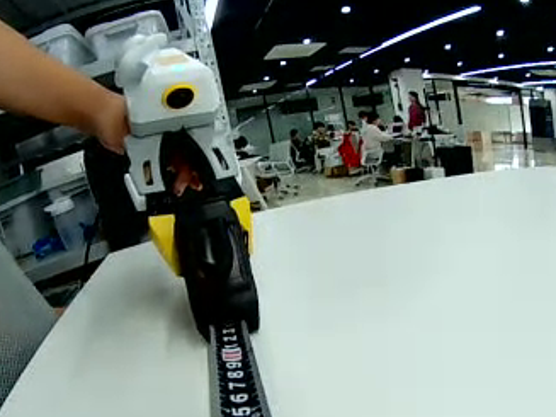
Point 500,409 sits 11.4 cm from the camera.
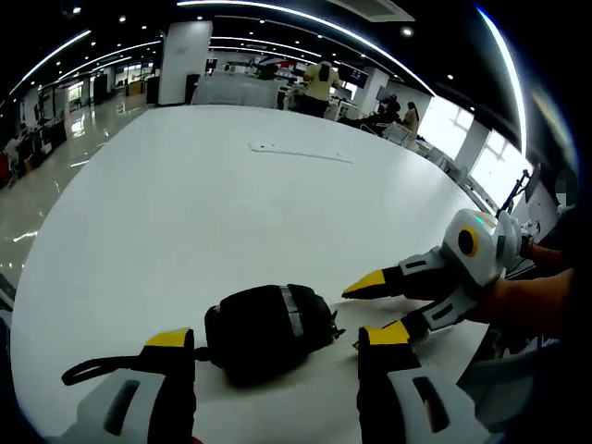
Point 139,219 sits 21.4 cm from the camera.
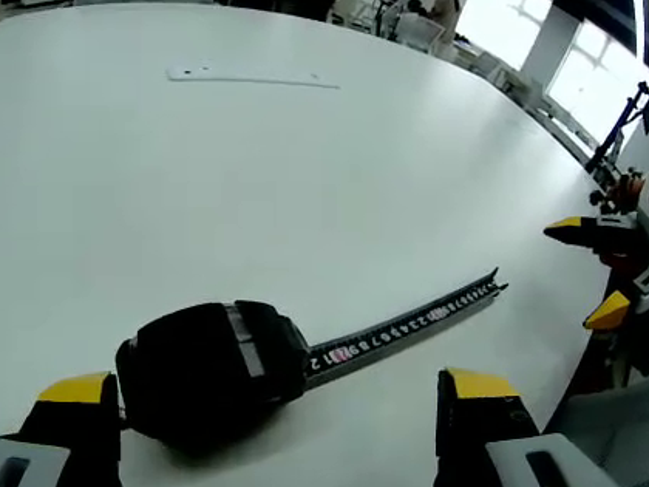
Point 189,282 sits 20.6 cm from the camera.
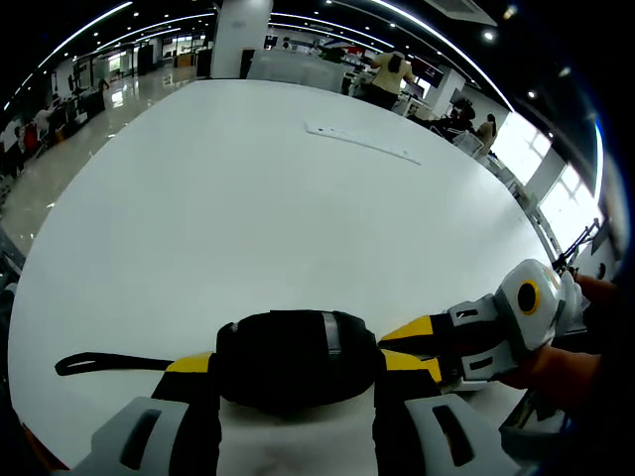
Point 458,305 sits 16.0 cm from the camera.
